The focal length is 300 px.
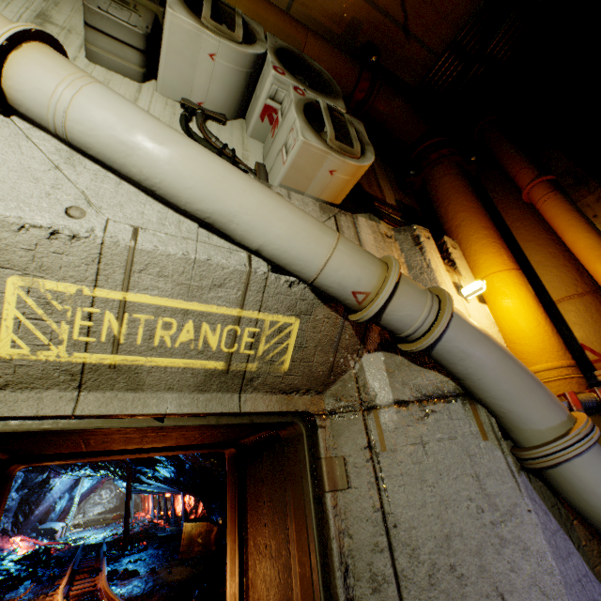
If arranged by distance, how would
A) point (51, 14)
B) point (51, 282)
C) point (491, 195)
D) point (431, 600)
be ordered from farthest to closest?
point (491, 195) > point (51, 14) > point (431, 600) > point (51, 282)

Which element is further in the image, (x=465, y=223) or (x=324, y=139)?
(x=465, y=223)

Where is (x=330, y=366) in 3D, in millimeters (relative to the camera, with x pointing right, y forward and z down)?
(217, 2201, 485)

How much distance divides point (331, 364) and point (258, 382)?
560 millimetres

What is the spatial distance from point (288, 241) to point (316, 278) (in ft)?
0.87

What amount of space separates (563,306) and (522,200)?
1.40 m

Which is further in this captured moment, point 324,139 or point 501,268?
point 501,268

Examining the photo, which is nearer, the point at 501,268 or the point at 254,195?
the point at 254,195

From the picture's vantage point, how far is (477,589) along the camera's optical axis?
162 centimetres

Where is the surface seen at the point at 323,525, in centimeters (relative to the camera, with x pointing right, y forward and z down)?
(14, 187, 140)

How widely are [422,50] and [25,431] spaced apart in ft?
19.5

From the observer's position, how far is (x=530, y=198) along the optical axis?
321 centimetres

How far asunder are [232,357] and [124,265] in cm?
78

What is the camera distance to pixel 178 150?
1.51 m

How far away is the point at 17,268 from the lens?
4.35ft

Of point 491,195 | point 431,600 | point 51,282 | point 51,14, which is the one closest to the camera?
point 51,282

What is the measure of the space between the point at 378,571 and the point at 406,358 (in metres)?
1.29

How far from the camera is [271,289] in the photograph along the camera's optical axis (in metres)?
1.87

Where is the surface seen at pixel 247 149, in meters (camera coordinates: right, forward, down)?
(-0.51, 2.87, -1.44)

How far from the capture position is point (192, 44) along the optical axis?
2.37 m

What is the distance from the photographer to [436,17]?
13.1 feet

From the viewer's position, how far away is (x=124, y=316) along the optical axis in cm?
155

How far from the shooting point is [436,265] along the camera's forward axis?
2.66 metres
